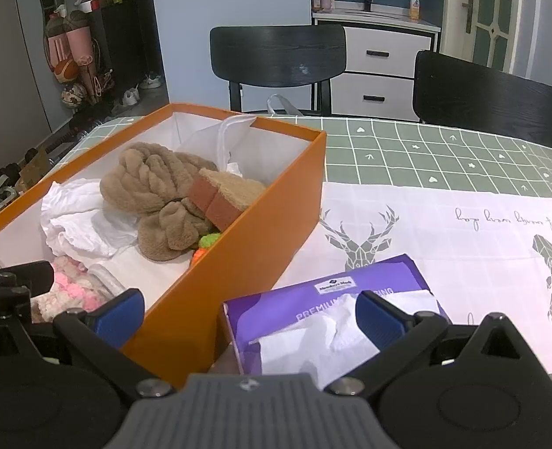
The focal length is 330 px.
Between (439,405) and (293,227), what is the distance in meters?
0.26

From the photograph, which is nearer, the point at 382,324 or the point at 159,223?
the point at 382,324

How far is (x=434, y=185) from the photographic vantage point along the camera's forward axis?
1.430 ft

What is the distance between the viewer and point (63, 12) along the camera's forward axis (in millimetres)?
1847

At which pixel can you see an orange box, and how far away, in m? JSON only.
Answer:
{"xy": [256, 234], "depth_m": 0.244}

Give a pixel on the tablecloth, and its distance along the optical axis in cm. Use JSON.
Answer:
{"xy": [476, 234], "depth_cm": 36.1}

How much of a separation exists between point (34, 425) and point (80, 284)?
268 mm

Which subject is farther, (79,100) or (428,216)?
(79,100)

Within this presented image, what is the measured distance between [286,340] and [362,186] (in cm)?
31.8

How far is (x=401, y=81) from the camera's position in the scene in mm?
1725

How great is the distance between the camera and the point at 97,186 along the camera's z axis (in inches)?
11.85

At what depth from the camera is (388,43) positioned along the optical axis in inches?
62.64

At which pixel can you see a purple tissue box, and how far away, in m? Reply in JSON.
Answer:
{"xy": [327, 305], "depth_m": 0.199}

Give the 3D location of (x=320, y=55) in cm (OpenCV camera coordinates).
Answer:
(13.5, -48.6, 86.0)

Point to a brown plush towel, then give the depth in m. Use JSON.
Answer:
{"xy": [155, 190], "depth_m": 0.285}

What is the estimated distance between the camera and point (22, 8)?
1.42 meters

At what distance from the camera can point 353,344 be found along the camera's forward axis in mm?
162

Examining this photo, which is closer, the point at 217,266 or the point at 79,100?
the point at 217,266

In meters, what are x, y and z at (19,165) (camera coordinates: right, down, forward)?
(-1.779, -0.400, 1.762)

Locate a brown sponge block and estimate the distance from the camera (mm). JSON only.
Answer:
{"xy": [221, 199], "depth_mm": 271}

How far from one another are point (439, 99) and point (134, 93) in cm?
271.2

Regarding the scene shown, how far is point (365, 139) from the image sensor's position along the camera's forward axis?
52.1cm
